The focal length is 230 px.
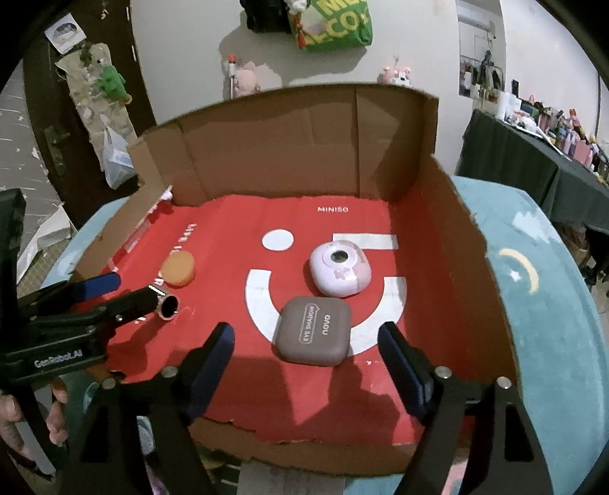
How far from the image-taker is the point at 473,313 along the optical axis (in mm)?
109

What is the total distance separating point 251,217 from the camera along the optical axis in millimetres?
266

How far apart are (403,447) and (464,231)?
0.456 feet

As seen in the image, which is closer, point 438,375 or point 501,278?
point 438,375

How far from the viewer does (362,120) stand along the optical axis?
7.79 inches

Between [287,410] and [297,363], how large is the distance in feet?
0.112

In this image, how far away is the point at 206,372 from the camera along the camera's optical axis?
0.075 m

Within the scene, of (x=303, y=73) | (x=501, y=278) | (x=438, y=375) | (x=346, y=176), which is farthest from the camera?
(x=303, y=73)

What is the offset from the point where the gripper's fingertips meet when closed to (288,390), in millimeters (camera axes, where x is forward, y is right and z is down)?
(9, -12, 46)

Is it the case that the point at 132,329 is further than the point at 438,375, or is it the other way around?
the point at 132,329

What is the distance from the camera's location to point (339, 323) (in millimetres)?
148

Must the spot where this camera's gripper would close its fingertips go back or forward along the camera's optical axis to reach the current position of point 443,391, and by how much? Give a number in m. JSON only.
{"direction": "back", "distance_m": 0.070}

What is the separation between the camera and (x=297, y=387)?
0.139 meters

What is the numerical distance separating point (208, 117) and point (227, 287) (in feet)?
0.644

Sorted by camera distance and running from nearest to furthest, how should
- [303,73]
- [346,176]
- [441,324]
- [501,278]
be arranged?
1. [441,324]
2. [501,278]
3. [346,176]
4. [303,73]

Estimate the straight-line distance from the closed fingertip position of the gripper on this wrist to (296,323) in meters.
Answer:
0.023

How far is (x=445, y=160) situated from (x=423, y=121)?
3.822 feet

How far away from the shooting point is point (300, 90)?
0.185 meters

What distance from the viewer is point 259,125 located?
220 millimetres

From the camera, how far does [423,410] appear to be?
0.198 ft

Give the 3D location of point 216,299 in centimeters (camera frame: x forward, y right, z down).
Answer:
(19.3, -7.7, 3.1)

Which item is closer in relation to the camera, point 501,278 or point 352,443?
point 352,443

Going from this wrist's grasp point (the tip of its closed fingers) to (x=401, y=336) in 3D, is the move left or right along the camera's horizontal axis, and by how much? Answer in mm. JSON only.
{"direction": "right", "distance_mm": 41}

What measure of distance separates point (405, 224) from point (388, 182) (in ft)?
0.186

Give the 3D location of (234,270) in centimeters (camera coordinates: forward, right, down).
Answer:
(21.3, -6.6, 0.6)

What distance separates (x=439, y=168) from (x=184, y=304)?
0.839ft

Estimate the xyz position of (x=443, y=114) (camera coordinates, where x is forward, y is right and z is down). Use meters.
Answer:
(0.847, 0.701, -0.760)
